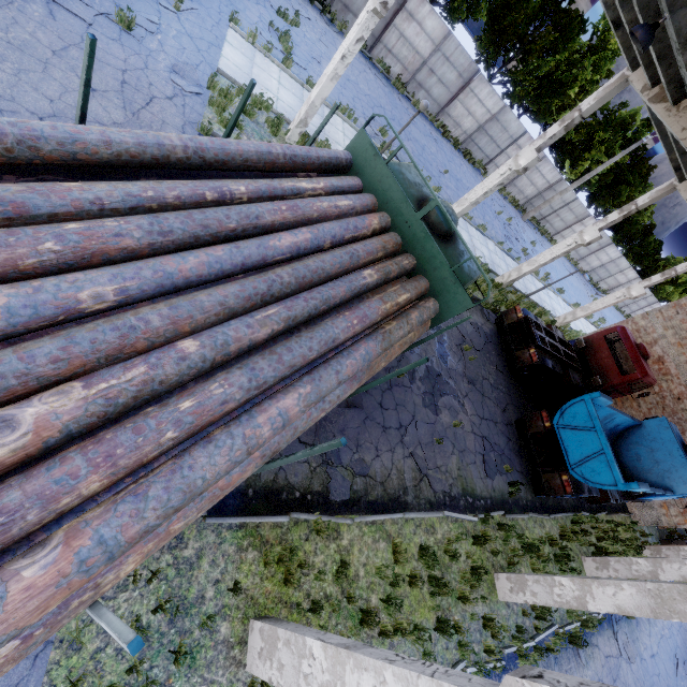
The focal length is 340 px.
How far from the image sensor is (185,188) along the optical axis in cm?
318

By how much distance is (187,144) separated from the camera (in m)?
3.38

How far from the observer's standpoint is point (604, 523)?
15.2 metres

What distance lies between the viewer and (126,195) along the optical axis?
2.79 meters

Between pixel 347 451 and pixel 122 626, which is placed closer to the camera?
pixel 122 626

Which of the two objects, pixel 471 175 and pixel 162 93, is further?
pixel 471 175

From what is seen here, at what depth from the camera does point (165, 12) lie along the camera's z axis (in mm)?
9883

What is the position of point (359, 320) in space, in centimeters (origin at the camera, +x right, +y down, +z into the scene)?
(18, -27, 398)

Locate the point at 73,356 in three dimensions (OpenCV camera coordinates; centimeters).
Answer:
(-170, 8, 216)

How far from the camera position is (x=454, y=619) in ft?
25.3

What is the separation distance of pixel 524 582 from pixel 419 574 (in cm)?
335

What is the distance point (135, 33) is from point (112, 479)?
38.0 ft

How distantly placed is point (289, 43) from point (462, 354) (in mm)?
14568

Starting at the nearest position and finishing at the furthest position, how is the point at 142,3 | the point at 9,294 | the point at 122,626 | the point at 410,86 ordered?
the point at 122,626 → the point at 9,294 → the point at 142,3 → the point at 410,86

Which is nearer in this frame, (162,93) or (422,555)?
(422,555)

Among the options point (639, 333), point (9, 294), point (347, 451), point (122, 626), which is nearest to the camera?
point (122, 626)

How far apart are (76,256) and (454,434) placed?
408 inches

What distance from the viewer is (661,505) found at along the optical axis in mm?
16812

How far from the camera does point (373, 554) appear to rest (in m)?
7.11

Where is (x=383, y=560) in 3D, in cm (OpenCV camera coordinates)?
(84, 456, 721)

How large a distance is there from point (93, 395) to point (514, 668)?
11.3 meters

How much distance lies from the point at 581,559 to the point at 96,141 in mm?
17306

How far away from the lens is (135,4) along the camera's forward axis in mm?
9195
